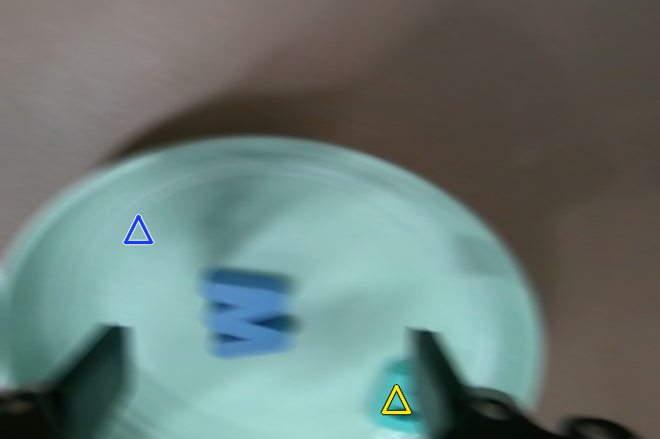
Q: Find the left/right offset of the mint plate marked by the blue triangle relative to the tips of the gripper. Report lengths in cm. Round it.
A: 5 cm to the left
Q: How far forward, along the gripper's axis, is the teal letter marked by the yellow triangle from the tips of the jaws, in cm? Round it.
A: About 3 cm
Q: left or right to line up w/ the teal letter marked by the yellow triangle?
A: Right
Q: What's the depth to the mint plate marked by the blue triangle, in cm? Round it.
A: About 18 cm
